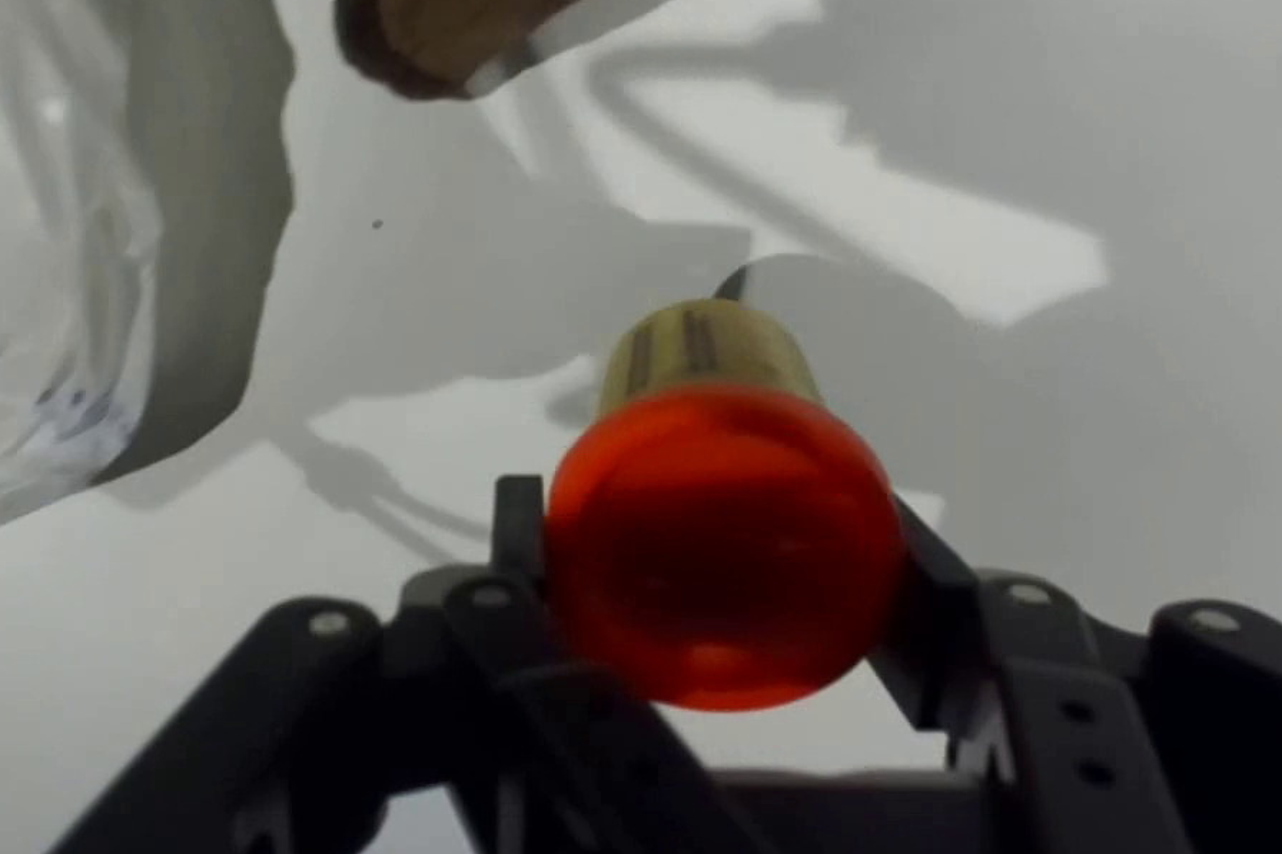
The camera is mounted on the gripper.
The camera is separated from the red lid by 13.8 cm.
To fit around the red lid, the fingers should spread 4.7 cm.
